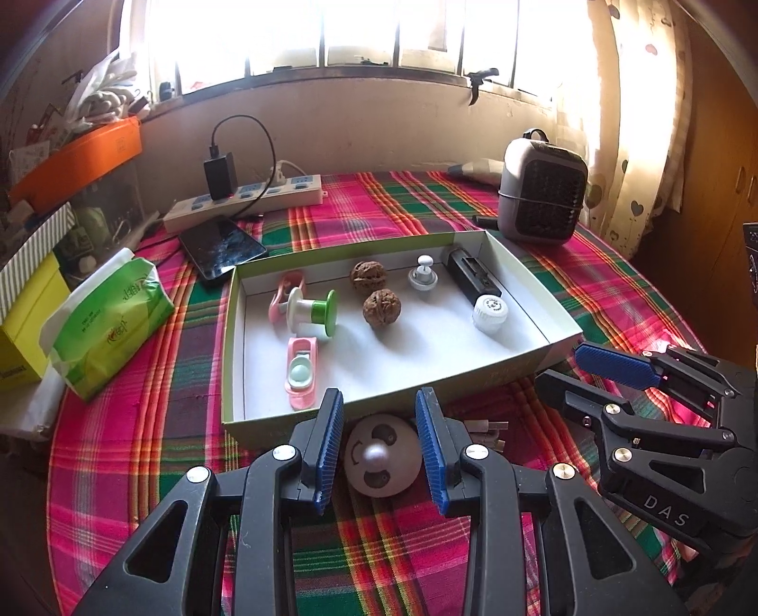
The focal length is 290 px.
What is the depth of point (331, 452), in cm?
8.4
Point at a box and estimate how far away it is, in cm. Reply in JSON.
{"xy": [435, 347], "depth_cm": 21.1}
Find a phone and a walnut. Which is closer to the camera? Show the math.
Phone: pixel (217, 244), depth: about 29.6 cm
Walnut: pixel (383, 304), depth: about 20.8 cm
Comparison: 20.8 < 29.6
Closer: walnut
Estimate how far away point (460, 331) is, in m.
0.223
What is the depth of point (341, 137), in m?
0.476
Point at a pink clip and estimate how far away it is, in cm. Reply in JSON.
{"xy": [293, 279], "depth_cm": 23.7}
